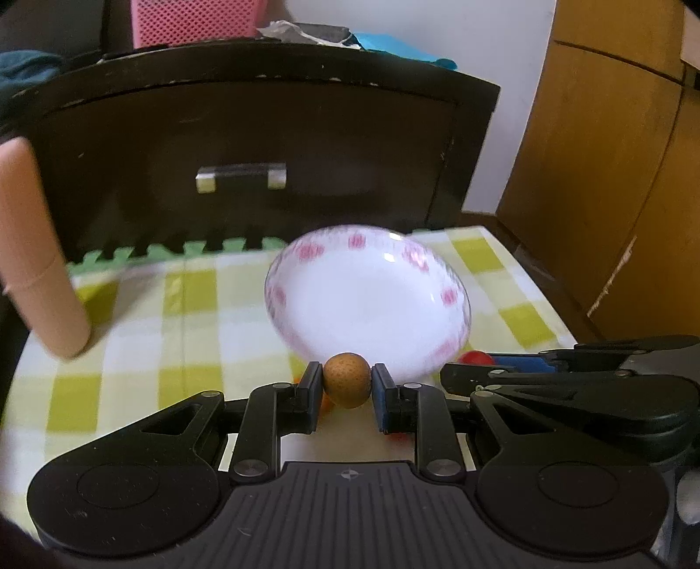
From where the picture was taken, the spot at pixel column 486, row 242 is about 409 millimetres away.
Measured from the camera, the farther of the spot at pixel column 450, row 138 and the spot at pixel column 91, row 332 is the spot at pixel column 450, row 138.
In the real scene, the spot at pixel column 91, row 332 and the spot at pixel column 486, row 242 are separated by 473 millimetres, point to point.
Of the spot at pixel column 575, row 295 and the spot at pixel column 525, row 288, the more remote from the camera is the spot at pixel column 575, row 295.
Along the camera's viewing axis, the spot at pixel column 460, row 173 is 365 millimetres out.
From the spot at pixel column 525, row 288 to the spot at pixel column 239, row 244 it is 343 millimetres.
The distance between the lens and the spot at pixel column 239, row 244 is 351 millimetres.
